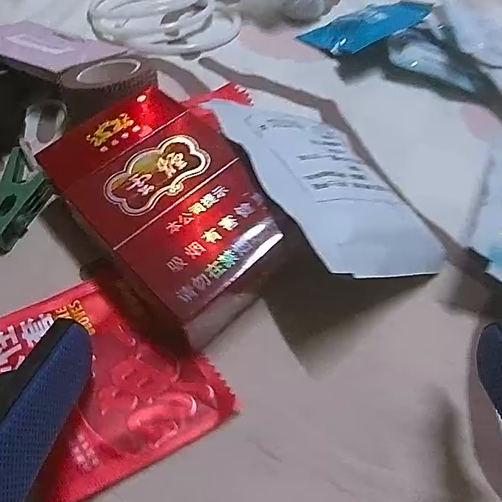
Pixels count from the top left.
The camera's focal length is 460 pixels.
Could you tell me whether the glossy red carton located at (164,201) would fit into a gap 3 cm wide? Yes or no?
No

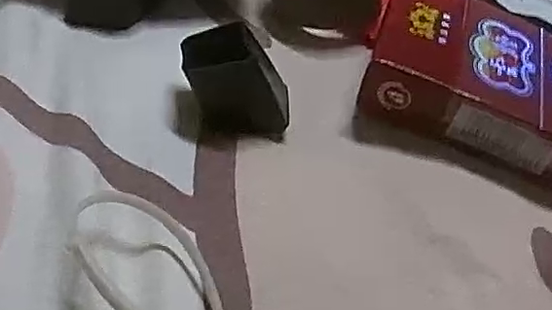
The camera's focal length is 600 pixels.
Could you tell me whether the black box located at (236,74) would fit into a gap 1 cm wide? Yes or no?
No

